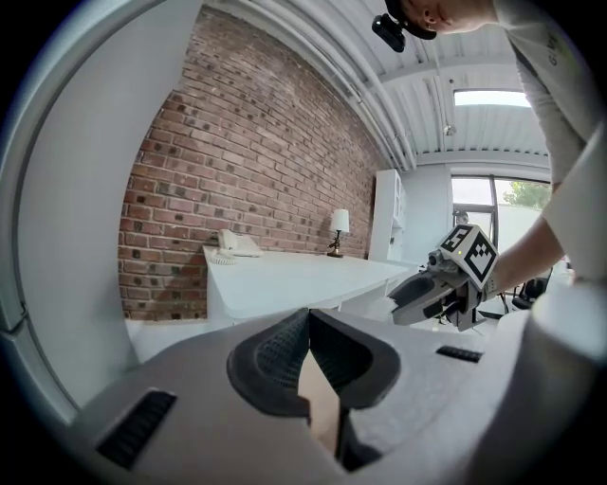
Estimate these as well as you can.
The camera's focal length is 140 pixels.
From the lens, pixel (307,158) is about 37.9 inches away.
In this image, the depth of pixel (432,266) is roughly 7.7 inches.
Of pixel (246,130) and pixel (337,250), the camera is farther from pixel (337,250).
